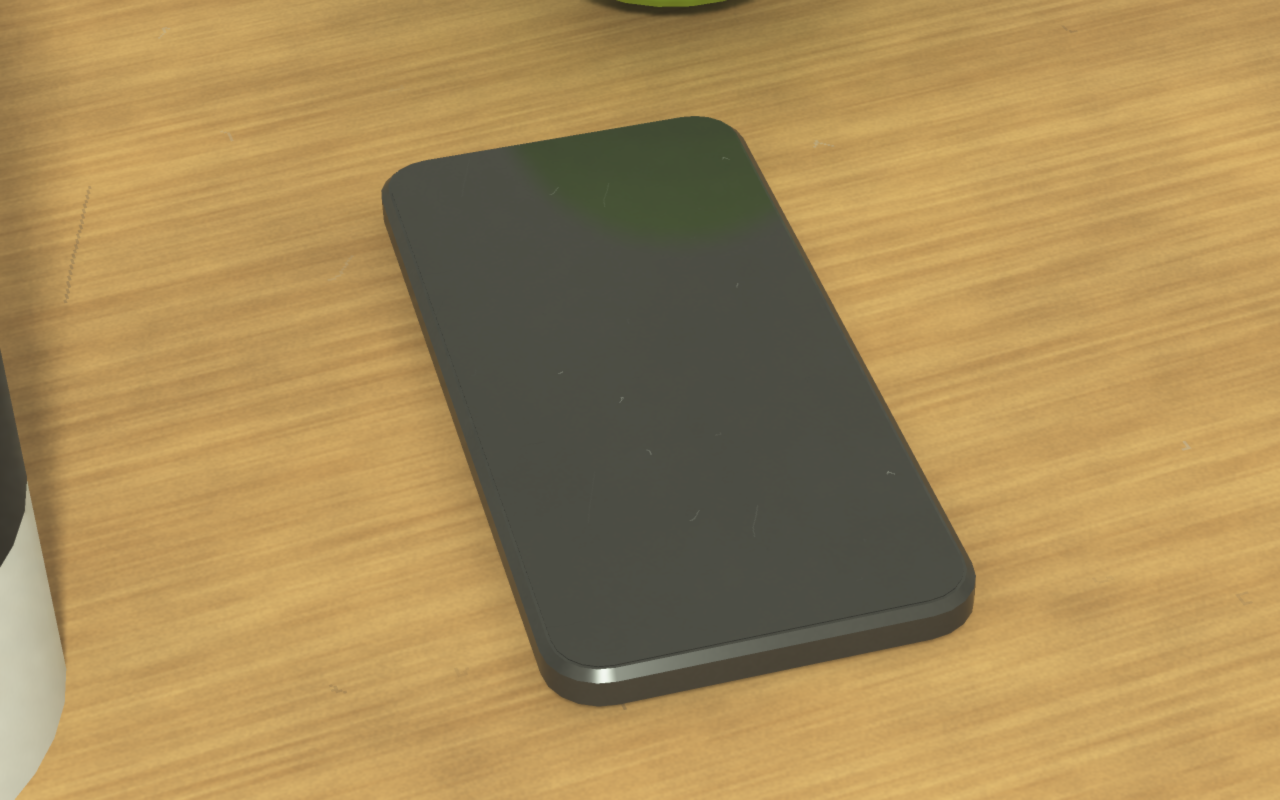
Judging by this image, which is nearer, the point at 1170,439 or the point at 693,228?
the point at 1170,439

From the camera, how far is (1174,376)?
1.666 ft

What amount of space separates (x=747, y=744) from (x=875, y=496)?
5.4 cm

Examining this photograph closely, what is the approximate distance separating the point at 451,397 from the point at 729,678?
0.08 meters

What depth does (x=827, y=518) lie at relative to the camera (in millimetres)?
468

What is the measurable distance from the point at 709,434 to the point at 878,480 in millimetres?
31

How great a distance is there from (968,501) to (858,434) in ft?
0.07

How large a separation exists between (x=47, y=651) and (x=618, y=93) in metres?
0.20

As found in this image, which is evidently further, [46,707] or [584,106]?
[584,106]

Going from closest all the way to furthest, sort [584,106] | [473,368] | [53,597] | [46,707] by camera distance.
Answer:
[46,707] < [53,597] < [473,368] < [584,106]

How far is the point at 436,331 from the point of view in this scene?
1.674 ft

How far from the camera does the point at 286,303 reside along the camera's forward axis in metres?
0.53

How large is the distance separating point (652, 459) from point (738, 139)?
9.7 cm

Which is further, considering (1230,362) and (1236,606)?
(1230,362)

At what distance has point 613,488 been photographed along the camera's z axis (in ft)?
1.56

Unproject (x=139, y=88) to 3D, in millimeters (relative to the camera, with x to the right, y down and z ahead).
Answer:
(-103, -64, 590)

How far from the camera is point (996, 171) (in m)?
0.56

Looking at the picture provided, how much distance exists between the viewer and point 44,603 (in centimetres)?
43.8

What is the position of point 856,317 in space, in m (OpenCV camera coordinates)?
(0.039, -0.015, 0.523)

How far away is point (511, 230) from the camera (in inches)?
20.99

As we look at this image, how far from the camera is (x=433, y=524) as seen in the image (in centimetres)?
48.2

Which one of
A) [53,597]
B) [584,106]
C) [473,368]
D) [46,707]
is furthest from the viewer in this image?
[584,106]

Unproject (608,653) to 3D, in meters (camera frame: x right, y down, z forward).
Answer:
(-0.005, 0.039, 0.445)
